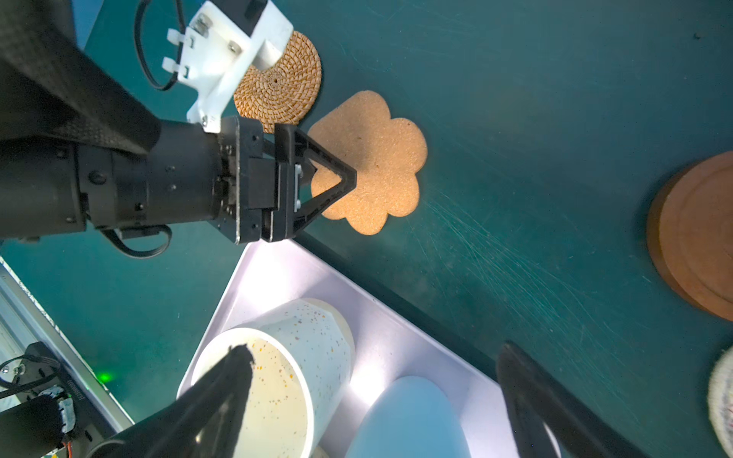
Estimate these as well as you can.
Distance of the cream mug located at (302, 348) from the lens in cm? Digits only.
16.2
What is the distance between the cream mug located at (302, 348) and the surface at (111, 98), measured point to point in cm? Digits only.
15.0
Ranking the flower coaster located at (377, 158) and the surface at (412, 412) by distance from the camera, which comes out farther?
flower coaster located at (377, 158)
I'd like to know which is nearer the camera: the surface at (572, 337) or the surface at (111, 98).
surface at (111, 98)
Check: the surface at (624, 95) nearer than 40 centimetres to camera?
yes
Guess how far the surface at (483, 107) is from the lens. Give it in cm. Digits only.
22.3
the depth at the surface at (505, 186) in cm? Digits only.
21.5
I want to know how far the surface at (605, 252) is from the camera. Give it in cm. Digits only.
19.4
